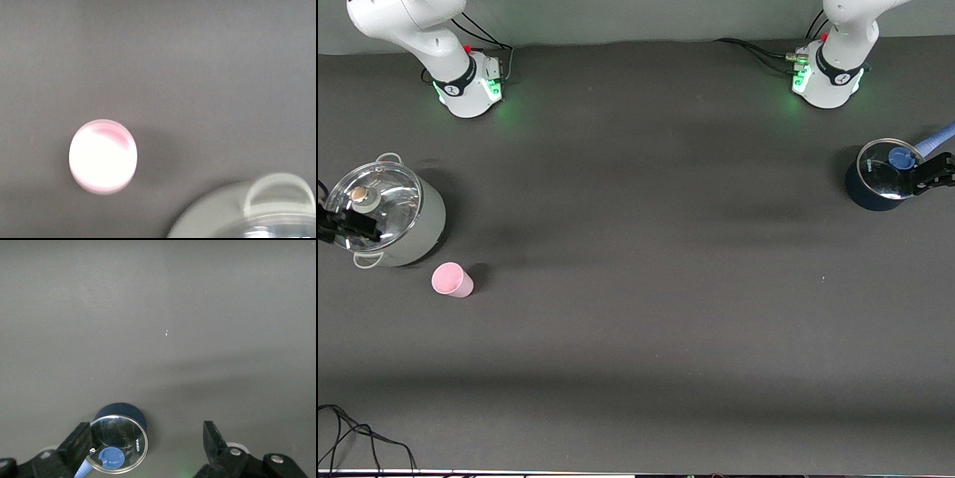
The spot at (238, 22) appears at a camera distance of 19.2 inches.
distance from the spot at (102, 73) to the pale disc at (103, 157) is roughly 4.3 inches
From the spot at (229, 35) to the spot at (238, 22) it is 0.7 inches.
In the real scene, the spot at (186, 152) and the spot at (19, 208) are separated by 9.6 inches, point to point.
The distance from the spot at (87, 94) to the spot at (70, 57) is 2.0 inches.
